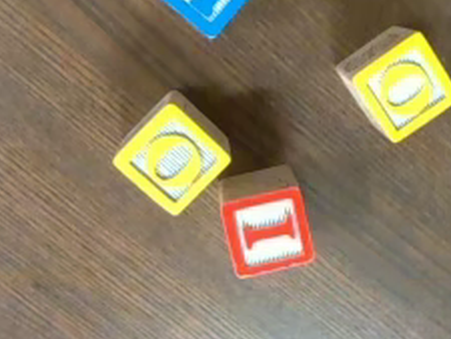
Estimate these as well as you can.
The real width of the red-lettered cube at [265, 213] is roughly 3 cm.
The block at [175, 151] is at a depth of 23 cm.
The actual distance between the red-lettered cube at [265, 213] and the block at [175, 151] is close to 4 cm.
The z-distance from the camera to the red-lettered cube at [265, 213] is 24 cm.
